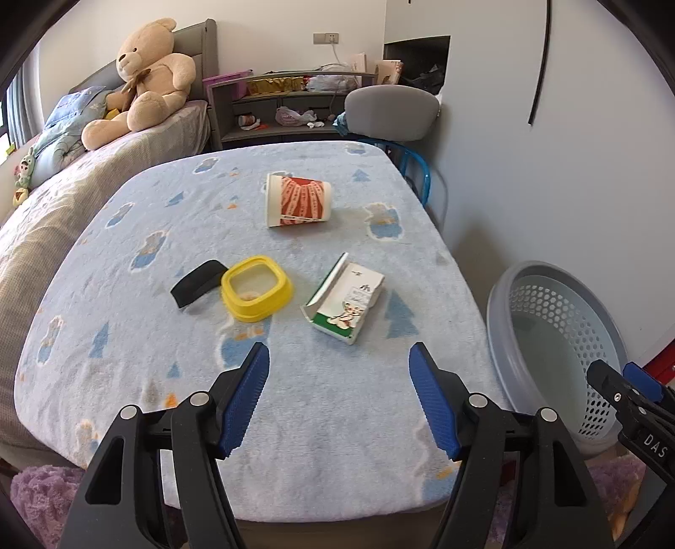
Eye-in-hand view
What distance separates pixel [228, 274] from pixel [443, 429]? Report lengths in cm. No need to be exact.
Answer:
24
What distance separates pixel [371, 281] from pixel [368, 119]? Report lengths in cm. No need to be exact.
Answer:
80
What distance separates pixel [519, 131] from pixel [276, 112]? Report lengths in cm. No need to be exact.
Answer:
119
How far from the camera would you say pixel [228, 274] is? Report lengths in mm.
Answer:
249
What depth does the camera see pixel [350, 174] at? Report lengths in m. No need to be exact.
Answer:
0.44
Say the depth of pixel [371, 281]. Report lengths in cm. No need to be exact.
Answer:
24
